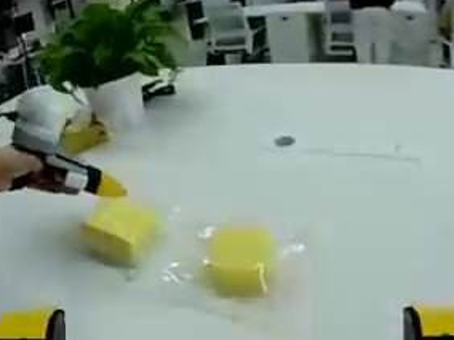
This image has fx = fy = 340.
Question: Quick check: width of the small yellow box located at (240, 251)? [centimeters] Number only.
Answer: 7.5

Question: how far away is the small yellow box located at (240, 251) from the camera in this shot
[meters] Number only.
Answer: 0.352

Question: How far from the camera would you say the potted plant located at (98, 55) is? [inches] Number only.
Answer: 26.1

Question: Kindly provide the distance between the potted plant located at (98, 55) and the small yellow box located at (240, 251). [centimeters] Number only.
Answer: 54.6

